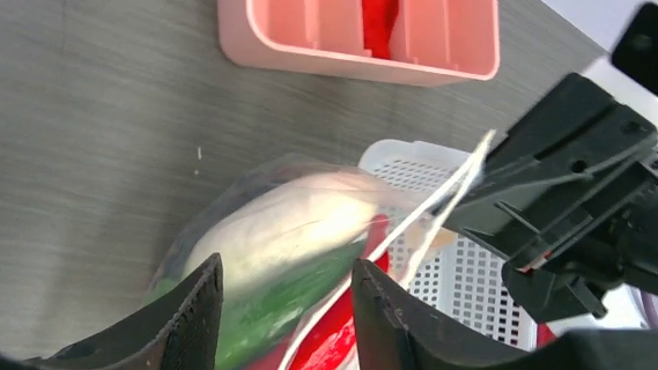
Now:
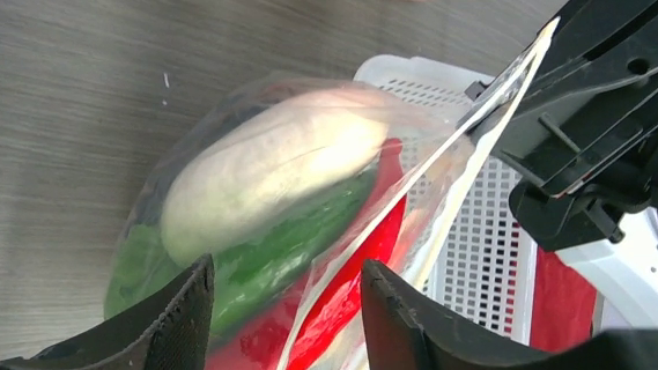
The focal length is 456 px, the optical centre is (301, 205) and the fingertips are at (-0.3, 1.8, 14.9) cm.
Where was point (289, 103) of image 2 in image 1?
[294, 184]
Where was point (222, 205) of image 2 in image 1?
[233, 265]
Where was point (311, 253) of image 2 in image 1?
[305, 307]
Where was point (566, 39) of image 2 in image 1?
[520, 141]
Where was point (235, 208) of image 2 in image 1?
[244, 268]
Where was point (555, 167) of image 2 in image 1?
[518, 244]
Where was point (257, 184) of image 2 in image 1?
[263, 249]
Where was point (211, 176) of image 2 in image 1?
[226, 241]
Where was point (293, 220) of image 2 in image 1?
[291, 280]
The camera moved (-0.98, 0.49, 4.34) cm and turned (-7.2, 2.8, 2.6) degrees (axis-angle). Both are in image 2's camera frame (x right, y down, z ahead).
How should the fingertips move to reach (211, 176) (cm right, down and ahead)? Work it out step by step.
In image 1: (226, 241)
Lens distortion: small, but the point shifts too little to triangulate reliably
Estimated depth ≈ 18.9 cm
Right of the camera = (x - centre x) · depth / focal length = (211 - 301) · 18.9 / 456 = -3.7 cm
Down from the camera = (y - centre y) · depth / focal length = (176 - 205) · 18.9 / 456 = -1.2 cm
From the fingertips = (right, down, depth) - fingertips = (-3.7, -1.2, 18.9) - (-0.3, 1.8, 14.9) = (-3.4, -3.0, 4.0) cm
Would the fingertips close on that exact spot? no
